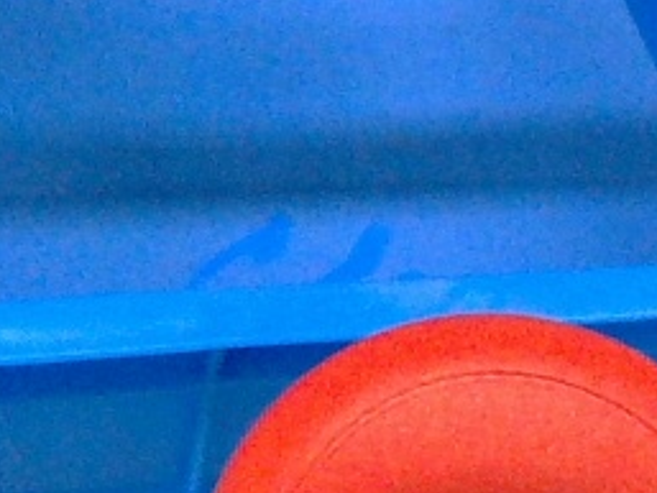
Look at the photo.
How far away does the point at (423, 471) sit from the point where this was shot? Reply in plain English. Maybe 6.7 centimeters.
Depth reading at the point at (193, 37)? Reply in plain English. Looks like 48.9 centimeters.
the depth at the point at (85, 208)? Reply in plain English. The depth is 43.1 centimeters.
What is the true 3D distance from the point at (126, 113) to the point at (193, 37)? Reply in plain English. Roughly 5.5 centimeters.
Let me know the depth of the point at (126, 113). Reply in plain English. About 46.0 centimeters.
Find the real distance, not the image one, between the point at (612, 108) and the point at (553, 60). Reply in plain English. Straight line: 3.9 centimeters.
